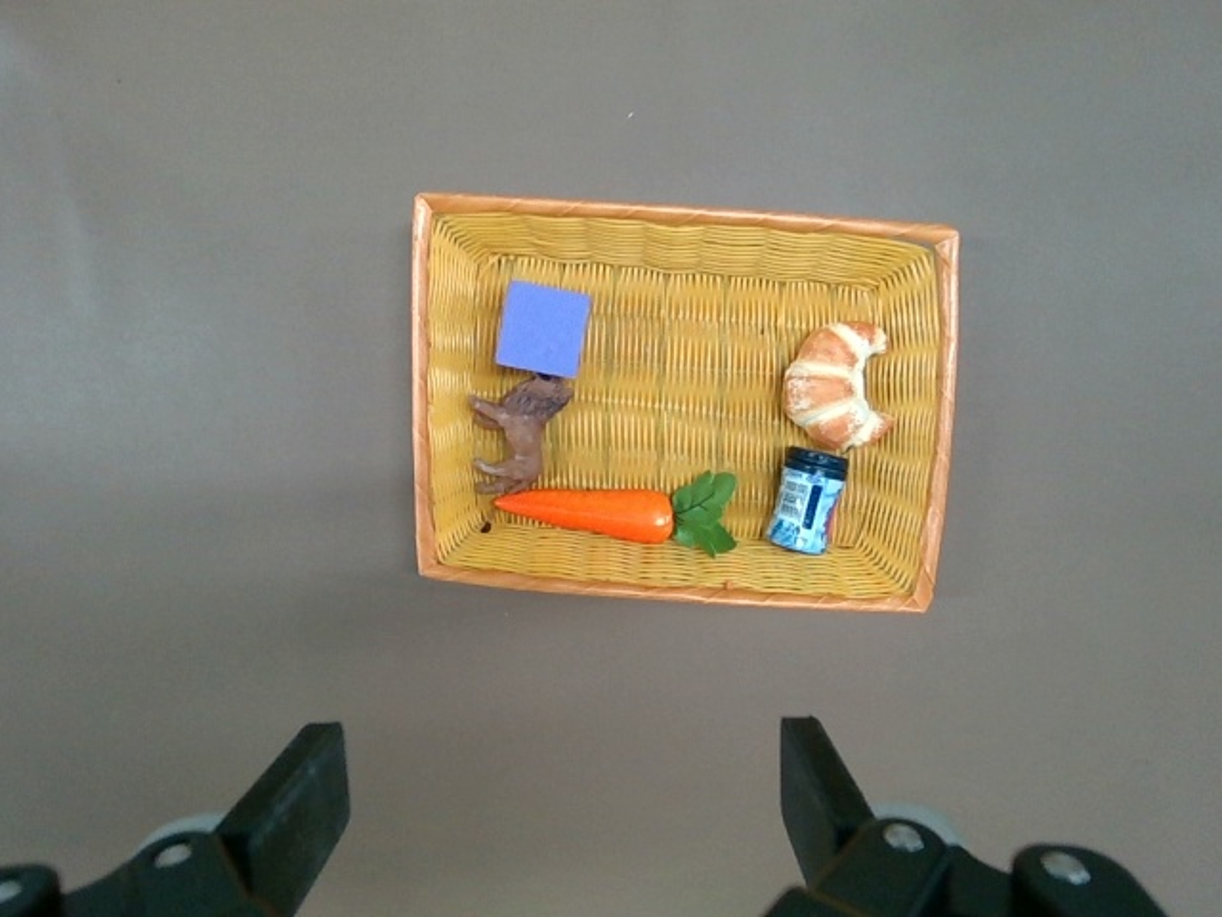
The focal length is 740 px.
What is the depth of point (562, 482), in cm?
61.2
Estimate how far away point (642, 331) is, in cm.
59.6
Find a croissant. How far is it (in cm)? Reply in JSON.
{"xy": [825, 381], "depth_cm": 55.4}
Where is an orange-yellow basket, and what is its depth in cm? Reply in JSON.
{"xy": [711, 297], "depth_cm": 59.0}
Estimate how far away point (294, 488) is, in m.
0.616
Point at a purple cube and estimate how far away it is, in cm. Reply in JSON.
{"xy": [545, 319], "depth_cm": 53.2}
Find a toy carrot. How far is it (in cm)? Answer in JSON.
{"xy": [646, 516], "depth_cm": 58.4}
